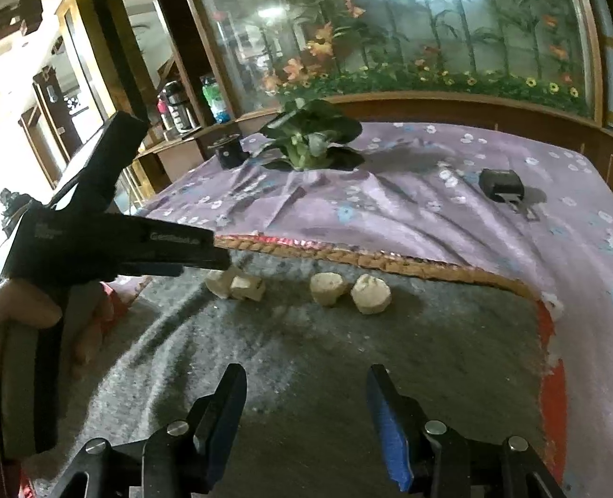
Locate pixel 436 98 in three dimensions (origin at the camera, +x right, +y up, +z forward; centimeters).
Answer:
(52.3, 63.8, 99.5)

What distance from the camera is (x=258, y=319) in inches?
8.63

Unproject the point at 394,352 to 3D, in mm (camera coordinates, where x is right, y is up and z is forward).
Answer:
(56, -64, 168)

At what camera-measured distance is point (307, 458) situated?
127mm

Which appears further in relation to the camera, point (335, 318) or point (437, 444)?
point (335, 318)

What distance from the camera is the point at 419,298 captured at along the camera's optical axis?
0.641ft

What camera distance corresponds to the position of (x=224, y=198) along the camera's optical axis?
1.488ft

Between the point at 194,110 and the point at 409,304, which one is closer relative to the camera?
the point at 409,304

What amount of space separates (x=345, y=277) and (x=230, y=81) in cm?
157.0

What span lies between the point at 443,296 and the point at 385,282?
45 millimetres

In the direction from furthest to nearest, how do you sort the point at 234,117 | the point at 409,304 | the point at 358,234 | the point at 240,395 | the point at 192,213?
the point at 234,117
the point at 192,213
the point at 358,234
the point at 409,304
the point at 240,395

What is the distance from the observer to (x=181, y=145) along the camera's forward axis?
60.77 inches

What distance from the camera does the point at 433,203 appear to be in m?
0.30

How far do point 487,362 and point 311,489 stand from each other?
0.13m

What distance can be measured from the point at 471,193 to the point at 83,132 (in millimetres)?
4417

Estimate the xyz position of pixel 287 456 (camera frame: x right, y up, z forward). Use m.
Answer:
(-0.010, -0.112, 0.130)

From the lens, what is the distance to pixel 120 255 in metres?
0.13

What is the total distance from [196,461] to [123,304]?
0.901ft

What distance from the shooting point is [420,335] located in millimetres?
173

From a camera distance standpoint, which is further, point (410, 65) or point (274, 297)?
point (410, 65)

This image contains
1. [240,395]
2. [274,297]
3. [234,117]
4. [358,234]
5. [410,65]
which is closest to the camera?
[240,395]

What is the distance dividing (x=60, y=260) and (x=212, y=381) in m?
0.13

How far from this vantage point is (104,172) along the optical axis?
0.13m
